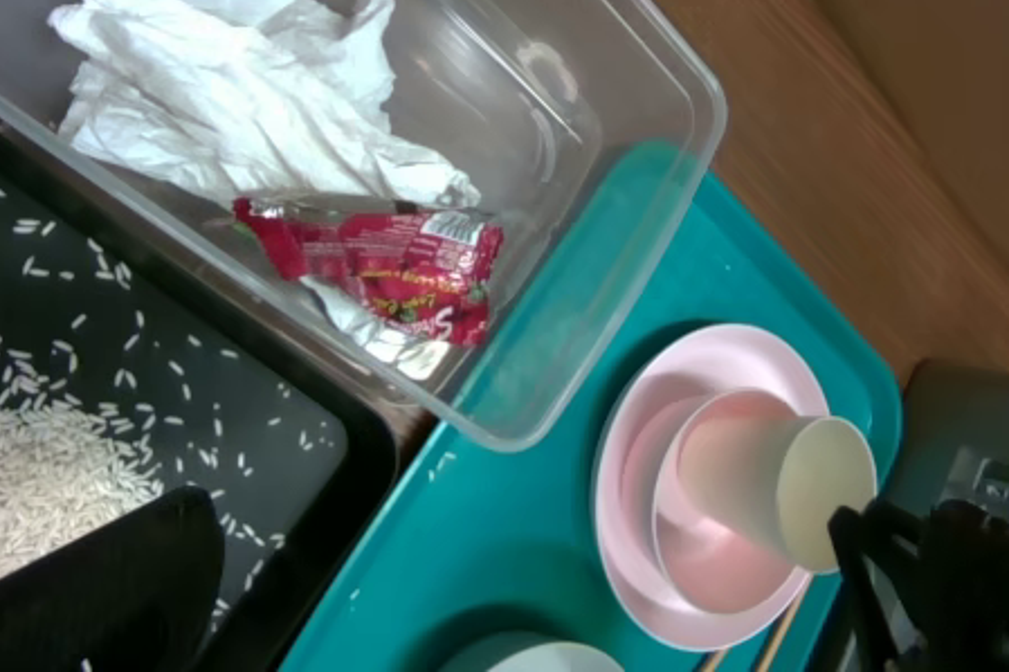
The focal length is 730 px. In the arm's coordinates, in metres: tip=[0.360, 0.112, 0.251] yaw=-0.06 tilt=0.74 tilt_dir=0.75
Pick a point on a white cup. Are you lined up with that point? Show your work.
White cup: pixel (774, 470)
Going straight down, the gripper lands at: (253, 372)
Offset right in the image ~ 0.213 m
Offset up in the image ~ -0.045 m
Image right, in the arm's axes = (cos(yaw), sin(yaw)) = (cos(-0.06), sin(-0.06)) = (0.998, -0.060)
Image up, in the arm's axes = (-sin(yaw), cos(yaw)) = (0.060, 0.998)
Move = offset right * image right + offset up * image up = 0.213 * (0.998, -0.060) + (-0.045) * (0.060, 0.998) = (0.210, -0.058) m
New position = tip + move = (0.360, 0.112) + (0.210, -0.058) = (0.570, 0.054) m
Distance to move = sqrt(0.210**2 + (-0.058)**2) = 0.218 m
Lined up (within 0.02 m)? 0.218 >= 0.02, so no
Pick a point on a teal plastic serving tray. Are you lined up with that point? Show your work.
Teal plastic serving tray: pixel (473, 562)
Going straight down, the gripper lands at: (253, 372)
Offset right in the image ~ 0.104 m
Offset up in the image ~ -0.098 m
Image right, in the arm's axes = (cos(yaw), sin(yaw)) = (cos(-0.06), sin(-0.06)) = (0.998, -0.060)
Image up, in the arm's axes = (-sin(yaw), cos(yaw)) = (0.060, 0.998)
Move = offset right * image right + offset up * image up = 0.104 * (0.998, -0.060) + (-0.098) * (0.060, 0.998) = (0.098, -0.104) m
New position = tip + move = (0.360, 0.112) + (0.098, -0.104) = (0.458, 0.008) m
Distance to move = sqrt(0.098**2 + (-0.104)**2) = 0.143 m
Lined up (within 0.02 m)? 0.143 >= 0.02, so no
